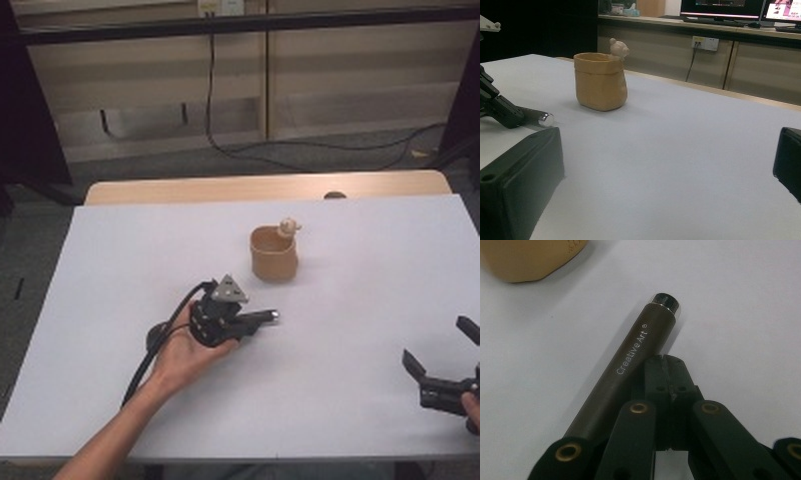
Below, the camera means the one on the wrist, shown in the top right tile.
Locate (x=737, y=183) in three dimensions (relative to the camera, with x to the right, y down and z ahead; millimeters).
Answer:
(96, 63, 213)

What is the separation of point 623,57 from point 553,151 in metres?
0.278

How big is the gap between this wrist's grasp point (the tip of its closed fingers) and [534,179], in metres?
0.064

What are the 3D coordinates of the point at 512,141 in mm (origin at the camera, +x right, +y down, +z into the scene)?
(-153, 26, 265)

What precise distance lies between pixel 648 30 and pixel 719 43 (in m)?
0.499

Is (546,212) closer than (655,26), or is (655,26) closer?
(546,212)

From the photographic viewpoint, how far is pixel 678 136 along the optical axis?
11.31 inches

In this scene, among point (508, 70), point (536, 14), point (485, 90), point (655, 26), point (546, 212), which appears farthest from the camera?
point (655, 26)

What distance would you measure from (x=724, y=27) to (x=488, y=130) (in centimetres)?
138.3

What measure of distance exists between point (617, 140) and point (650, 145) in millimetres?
42

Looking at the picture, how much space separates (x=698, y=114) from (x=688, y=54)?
4.115ft

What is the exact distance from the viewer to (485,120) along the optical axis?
0.306 meters

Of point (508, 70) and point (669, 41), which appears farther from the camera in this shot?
point (669, 41)

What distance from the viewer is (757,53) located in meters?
1.322

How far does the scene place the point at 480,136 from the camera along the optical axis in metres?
0.272

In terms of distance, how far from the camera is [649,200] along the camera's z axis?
192 millimetres

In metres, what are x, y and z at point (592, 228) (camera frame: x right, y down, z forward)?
(-0.036, 0.083, 0.167)

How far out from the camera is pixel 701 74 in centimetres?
151.3

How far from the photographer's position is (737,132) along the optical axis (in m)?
0.303

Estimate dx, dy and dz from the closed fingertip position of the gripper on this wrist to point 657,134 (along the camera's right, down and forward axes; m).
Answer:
(0.011, 0.013, 0.179)

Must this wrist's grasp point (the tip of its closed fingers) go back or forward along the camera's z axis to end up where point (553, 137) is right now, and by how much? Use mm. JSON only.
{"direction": "back", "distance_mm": 32}

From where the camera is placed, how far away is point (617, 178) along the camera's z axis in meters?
0.215

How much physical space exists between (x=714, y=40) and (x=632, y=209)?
140.7cm

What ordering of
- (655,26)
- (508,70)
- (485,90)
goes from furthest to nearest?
(655,26) → (508,70) → (485,90)

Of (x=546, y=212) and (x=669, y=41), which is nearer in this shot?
(x=546, y=212)

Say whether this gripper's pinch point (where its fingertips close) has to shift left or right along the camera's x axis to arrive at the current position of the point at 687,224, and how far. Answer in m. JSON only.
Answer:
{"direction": "right", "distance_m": 0.024}

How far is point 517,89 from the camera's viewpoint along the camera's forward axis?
41.4cm
